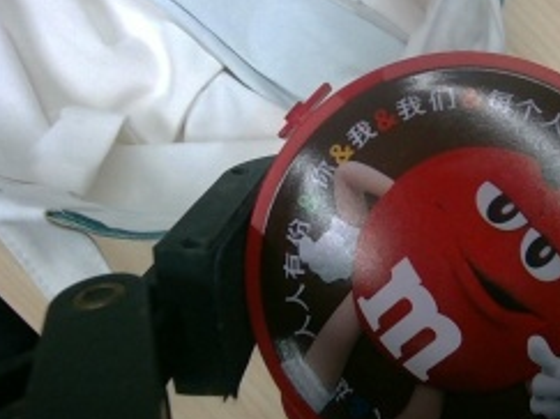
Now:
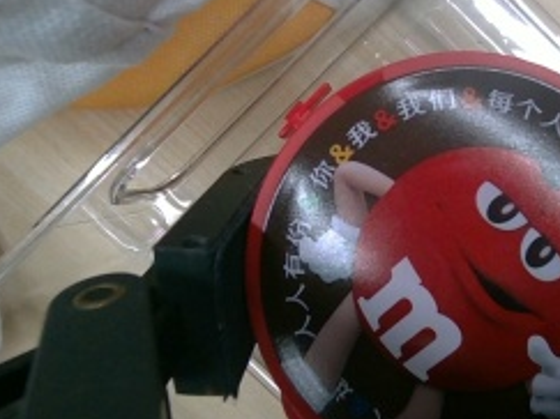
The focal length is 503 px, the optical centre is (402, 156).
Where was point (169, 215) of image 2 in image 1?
hidden
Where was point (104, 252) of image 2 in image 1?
hidden
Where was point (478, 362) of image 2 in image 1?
moved
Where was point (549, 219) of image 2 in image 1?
moved
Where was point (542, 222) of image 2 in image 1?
moved
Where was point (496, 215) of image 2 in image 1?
moved
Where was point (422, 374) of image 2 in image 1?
moved
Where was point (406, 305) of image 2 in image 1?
moved
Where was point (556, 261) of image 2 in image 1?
moved
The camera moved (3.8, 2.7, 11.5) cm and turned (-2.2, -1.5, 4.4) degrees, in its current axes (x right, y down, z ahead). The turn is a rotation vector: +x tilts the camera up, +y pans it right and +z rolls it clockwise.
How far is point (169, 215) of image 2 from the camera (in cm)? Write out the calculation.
Same point in image 1: hidden, so can't triangulate
Depth by eye: about 16.2 cm
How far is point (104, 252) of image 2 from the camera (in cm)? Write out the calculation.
Same point in image 1: hidden, so can't triangulate
Depth by eye: about 16.1 cm
